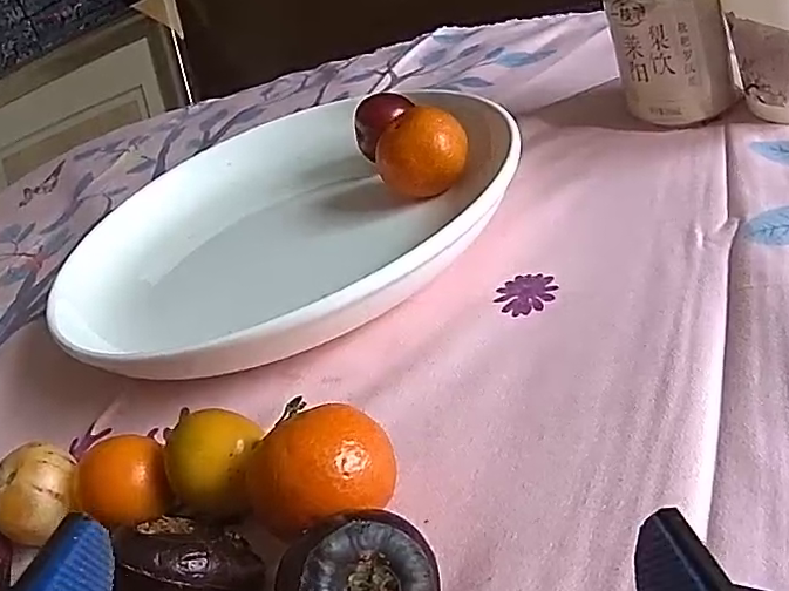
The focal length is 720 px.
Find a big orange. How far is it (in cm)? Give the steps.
Pixel: (322, 463)
Edges: (247, 487), (390, 440)
Apparent size = √((390 - 247)² + (487 - 440)²) = 151 px
Actual size ≈ 4.4 cm
Depth = focal length · actual size / apparent size = 720 · 4.4 / 151 = 21.0 cm
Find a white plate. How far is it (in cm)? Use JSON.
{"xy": [277, 240], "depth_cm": 38.8}
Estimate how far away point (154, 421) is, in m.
0.30
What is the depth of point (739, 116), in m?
0.34
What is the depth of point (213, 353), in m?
0.26
